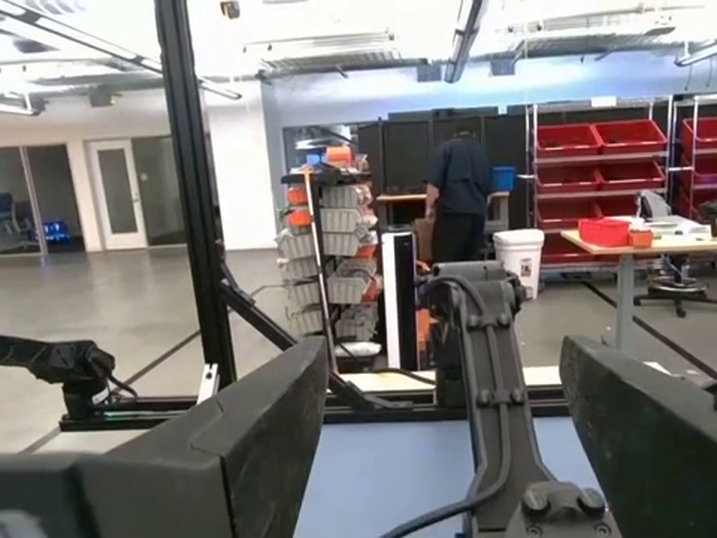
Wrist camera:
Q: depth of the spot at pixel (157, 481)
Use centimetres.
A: 4.6
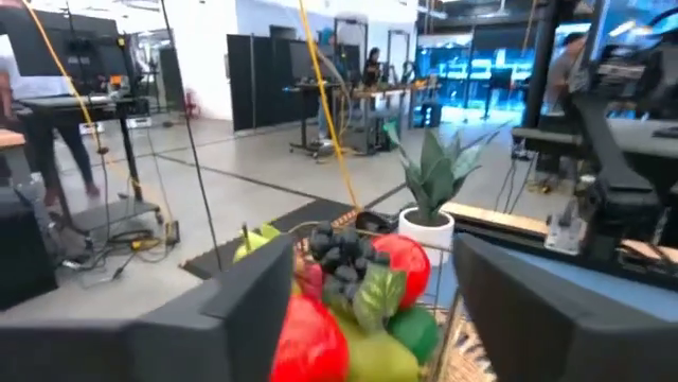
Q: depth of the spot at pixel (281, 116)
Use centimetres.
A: 545.6
